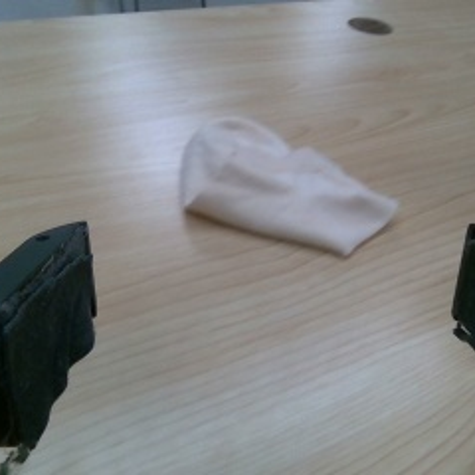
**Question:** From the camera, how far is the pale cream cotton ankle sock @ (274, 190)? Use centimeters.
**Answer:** Approximately 23.3cm.

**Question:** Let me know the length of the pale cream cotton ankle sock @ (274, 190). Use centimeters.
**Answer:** Approximately 12.5cm.

